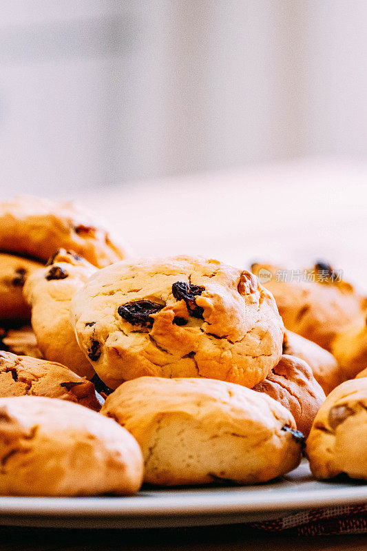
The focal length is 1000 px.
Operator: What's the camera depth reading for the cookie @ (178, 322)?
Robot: 28.2 centimetres
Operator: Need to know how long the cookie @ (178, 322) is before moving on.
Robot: 5.9 centimetres
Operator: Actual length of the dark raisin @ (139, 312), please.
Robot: 1.3 centimetres
